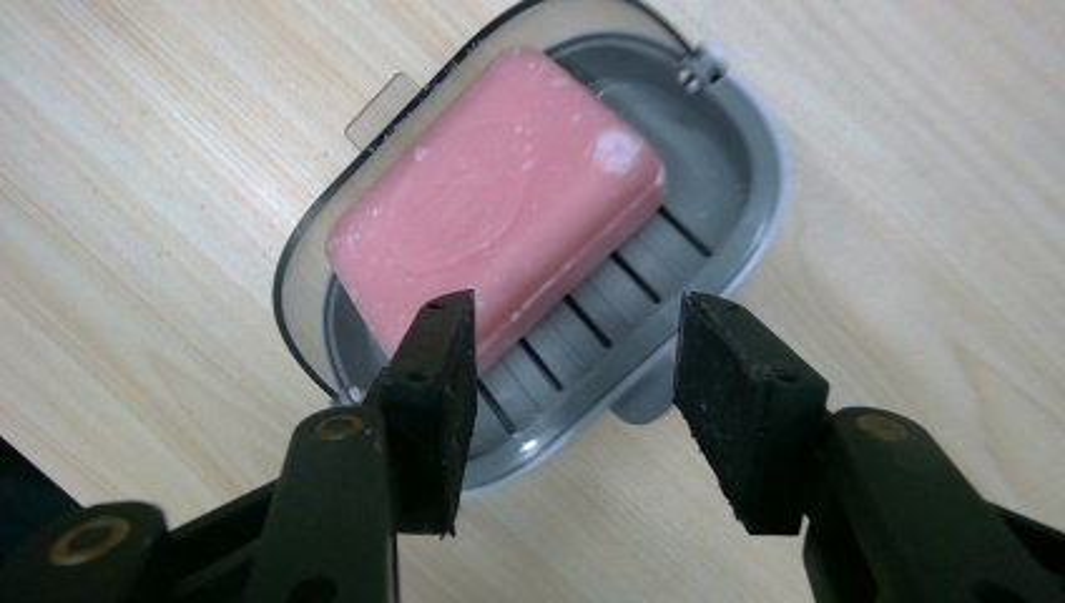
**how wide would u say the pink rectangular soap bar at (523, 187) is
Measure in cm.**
6.3

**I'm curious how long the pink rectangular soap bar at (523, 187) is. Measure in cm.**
9.4

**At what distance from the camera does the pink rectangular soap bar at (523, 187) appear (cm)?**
15.5

